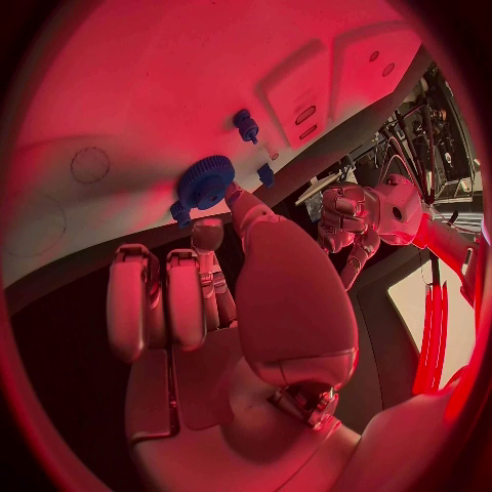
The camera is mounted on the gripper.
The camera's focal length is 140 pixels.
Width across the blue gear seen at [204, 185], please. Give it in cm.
That'd be about 5.5 centimetres.

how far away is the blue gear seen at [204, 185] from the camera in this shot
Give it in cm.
It's 11.7 centimetres away.

